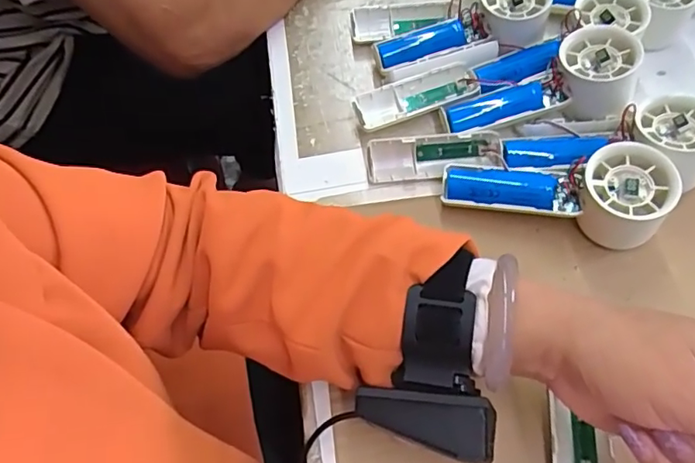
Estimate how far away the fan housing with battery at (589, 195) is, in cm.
37.5
